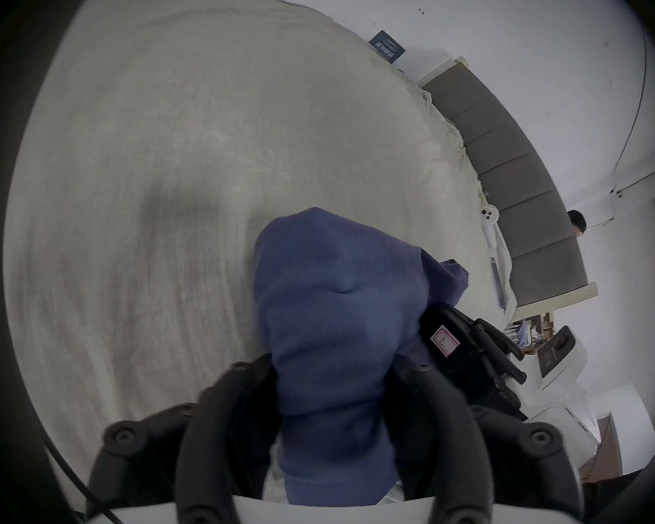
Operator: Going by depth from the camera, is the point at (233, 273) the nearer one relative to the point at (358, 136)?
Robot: yep
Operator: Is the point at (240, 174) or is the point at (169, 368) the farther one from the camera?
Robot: the point at (240, 174)
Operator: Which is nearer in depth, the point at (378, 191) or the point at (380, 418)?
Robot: the point at (380, 418)
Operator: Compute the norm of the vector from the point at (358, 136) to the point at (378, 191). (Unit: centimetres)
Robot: approx. 7.6 centimeters
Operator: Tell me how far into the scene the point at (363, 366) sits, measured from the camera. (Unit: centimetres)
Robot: approx. 9.0 centimeters
